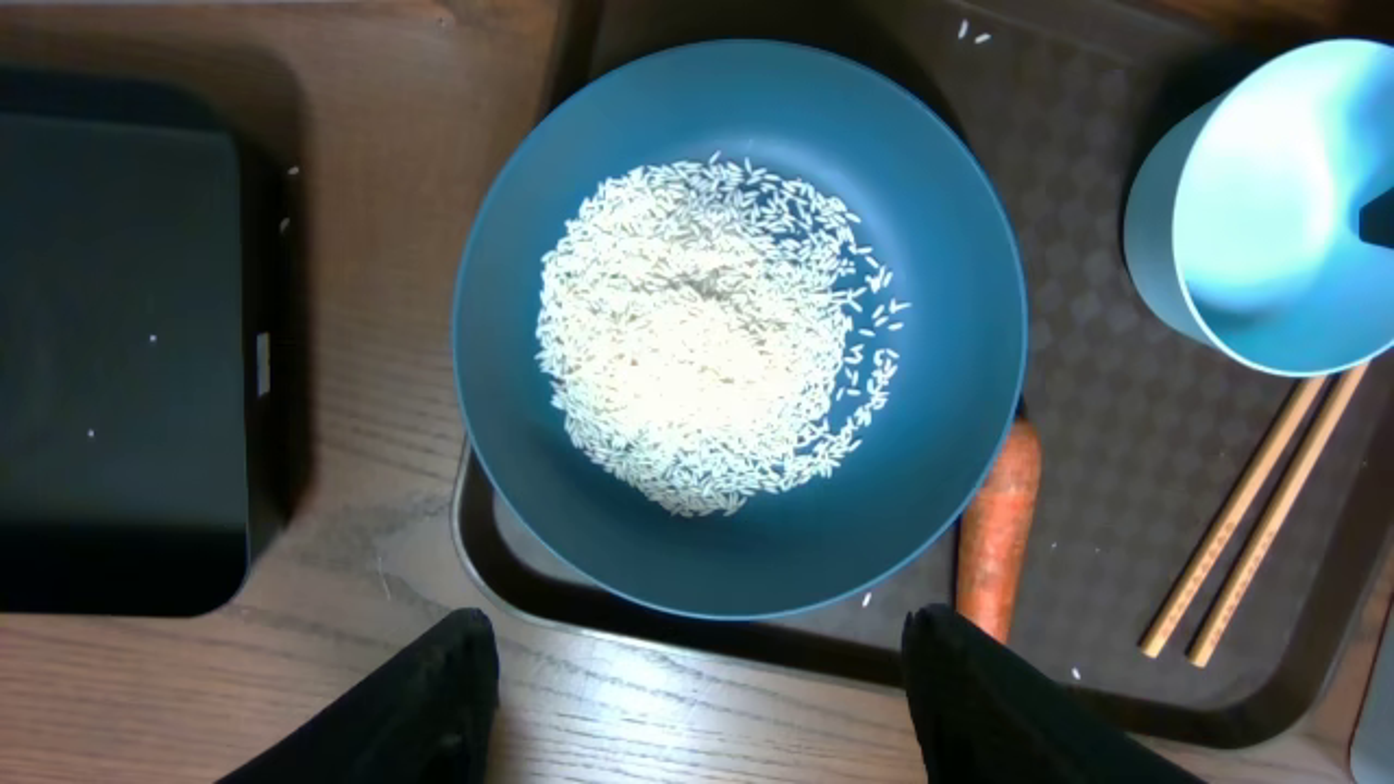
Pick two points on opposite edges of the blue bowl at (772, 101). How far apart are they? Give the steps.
True size ≈ 20.4 cm
Edges: (454, 329), (1024, 329)
Apparent size = 1024 − 454 = 570 px
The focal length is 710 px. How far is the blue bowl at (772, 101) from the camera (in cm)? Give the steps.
Depth = focal length × true size / apparent size = 710 × 20.4 / 570 = 25.4 cm
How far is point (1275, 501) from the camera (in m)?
0.32
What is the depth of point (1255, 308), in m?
0.30
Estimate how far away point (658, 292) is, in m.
0.28
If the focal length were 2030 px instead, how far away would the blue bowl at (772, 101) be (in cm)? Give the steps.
Depth = focal length × true size / apparent size = 2030 × 20.4 / 570 = 72.7 cm
